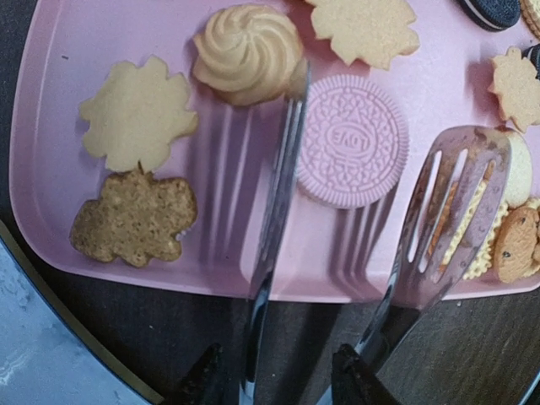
Estimate how far the pink tray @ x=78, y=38 sits to the left or right of the gripper tips. In centimeters, please.
left: 9.0 cm
How far does the arm still need to advance before the fingertips are even with the pink tray, in centimeters?
4.8 cm
To point my fingers straight at the pink tray, up or down in my image?
up
